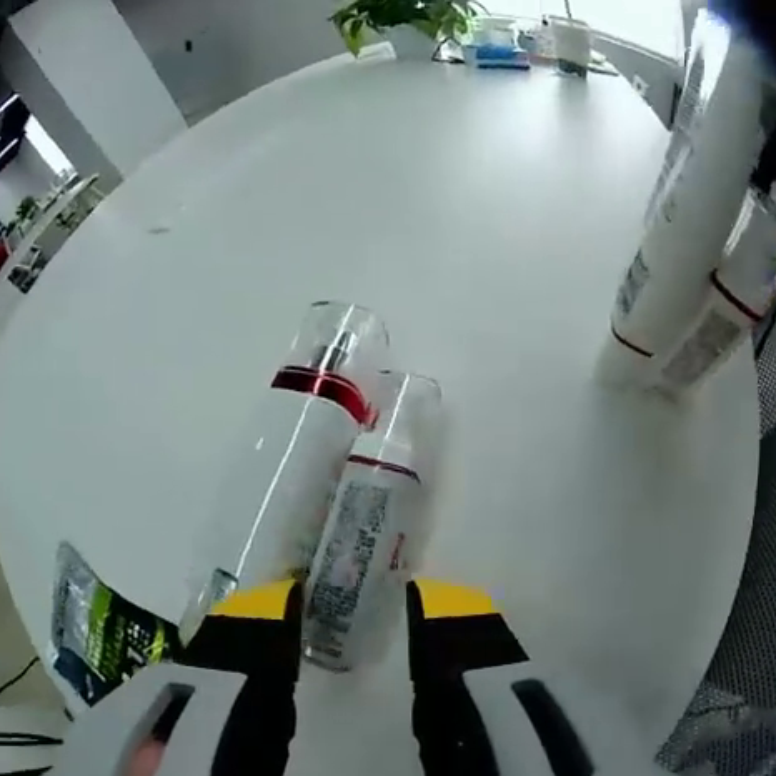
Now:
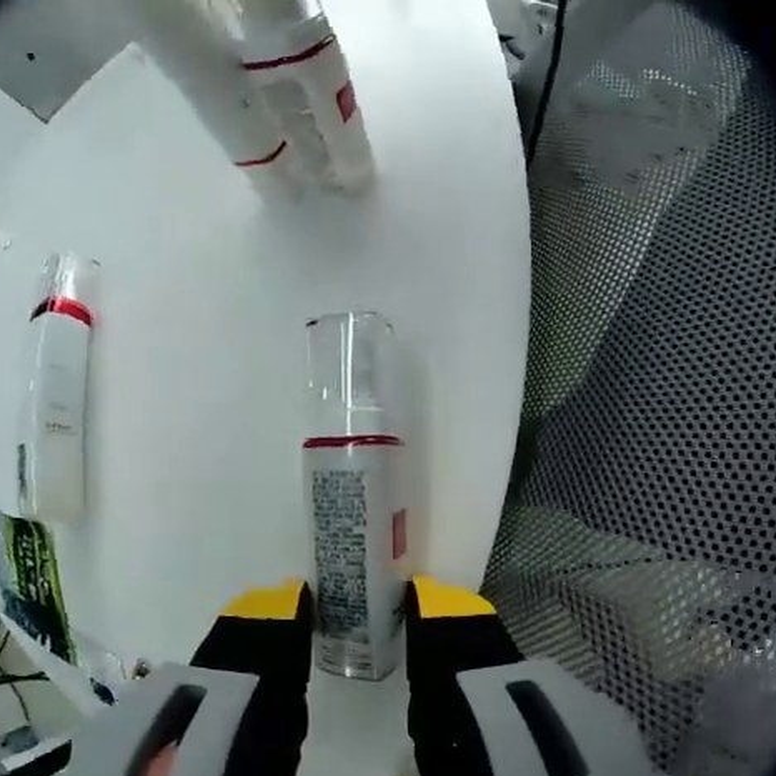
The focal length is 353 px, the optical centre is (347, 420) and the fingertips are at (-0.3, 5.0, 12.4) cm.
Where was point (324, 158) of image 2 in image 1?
[684, 380]
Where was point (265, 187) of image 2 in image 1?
[609, 366]
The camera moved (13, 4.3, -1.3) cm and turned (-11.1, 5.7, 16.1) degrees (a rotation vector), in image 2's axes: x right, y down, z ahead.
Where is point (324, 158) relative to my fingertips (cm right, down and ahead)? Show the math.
Same point in image 1: (684, 380)
Lens distortion: too large to triangulate
Depth ≈ 11.9 cm
Right of the camera ≈ -1.0 cm
Down from the camera ≈ -11.2 cm
Offset = (right, down, depth) - fingertips = (-1.0, -11.2, 11.9) - (-0.3, 5.0, 12.4) = (-0.7, -16.2, -0.5) cm
Between the fingers? no
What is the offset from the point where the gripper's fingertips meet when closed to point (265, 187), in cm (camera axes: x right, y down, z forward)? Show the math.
Same point in image 1: (609, 366)
Lens distortion: too large to triangulate
Depth ≈ 13.9 cm
Right of the camera ≈ -4.0 cm
Down from the camera ≈ -11.2 cm
Offset = (right, down, depth) - fingertips = (-4.0, -11.2, 13.9) - (-0.3, 5.0, 12.4) = (-3.7, -16.2, 1.5) cm
Between the fingers? no
